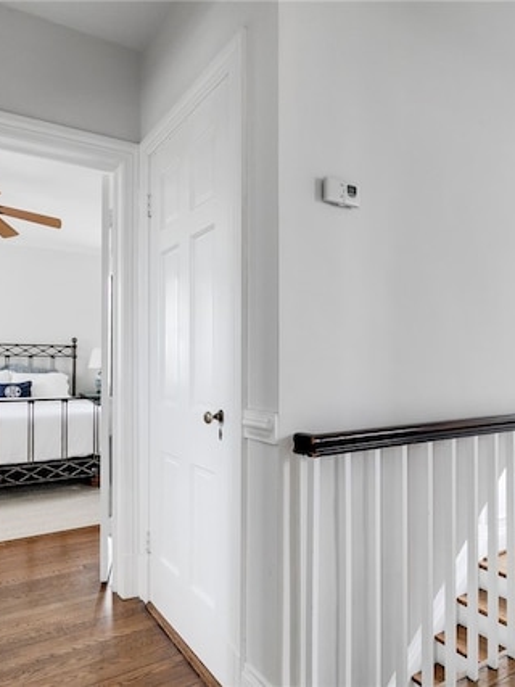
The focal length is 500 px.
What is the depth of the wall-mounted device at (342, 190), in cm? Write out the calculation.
Edges: (321, 192), (358, 192)
Real span ≈ 11.9 cm
Apparent span = 358 − 321 = 37 px
Depth = focal length × real span ÷ apparent span = 500 × 11.9 ÷ 37 = 160.8 cm
